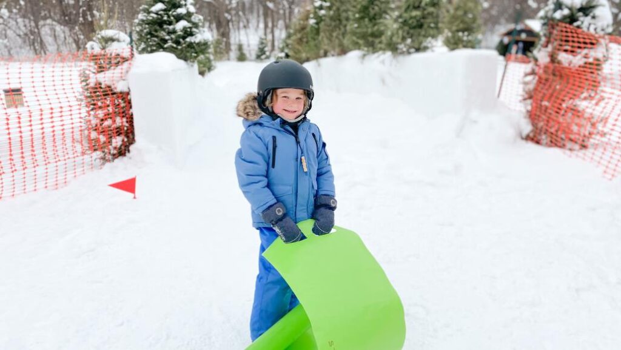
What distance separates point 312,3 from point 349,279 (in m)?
14.9

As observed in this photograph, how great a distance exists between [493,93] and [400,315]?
6044 millimetres

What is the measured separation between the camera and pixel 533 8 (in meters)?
43.3

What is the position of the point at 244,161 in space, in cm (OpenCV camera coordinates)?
(-36, -8, 204)

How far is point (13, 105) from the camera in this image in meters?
4.59

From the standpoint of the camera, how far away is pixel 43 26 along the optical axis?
5.01 m

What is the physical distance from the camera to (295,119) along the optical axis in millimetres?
2143

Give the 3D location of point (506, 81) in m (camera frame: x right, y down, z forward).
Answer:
(6.31, -3.01, 12.10)

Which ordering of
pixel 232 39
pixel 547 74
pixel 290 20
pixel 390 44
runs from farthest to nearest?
1. pixel 290 20
2. pixel 232 39
3. pixel 390 44
4. pixel 547 74

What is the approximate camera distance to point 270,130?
208 cm

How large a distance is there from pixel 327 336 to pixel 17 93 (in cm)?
493

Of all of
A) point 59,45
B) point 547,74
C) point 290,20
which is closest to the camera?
point 59,45

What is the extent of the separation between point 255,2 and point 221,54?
7658mm

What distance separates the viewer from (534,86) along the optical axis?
647cm

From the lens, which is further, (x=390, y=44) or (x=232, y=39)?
(x=232, y=39)

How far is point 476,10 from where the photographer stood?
14664 millimetres

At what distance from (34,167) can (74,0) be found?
2341 millimetres

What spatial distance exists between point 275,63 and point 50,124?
445cm

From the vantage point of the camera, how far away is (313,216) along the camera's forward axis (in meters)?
2.27

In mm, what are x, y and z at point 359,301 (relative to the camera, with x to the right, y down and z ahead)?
(241, 614, 1827)

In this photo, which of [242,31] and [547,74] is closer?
[547,74]

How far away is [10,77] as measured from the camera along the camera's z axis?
182 inches
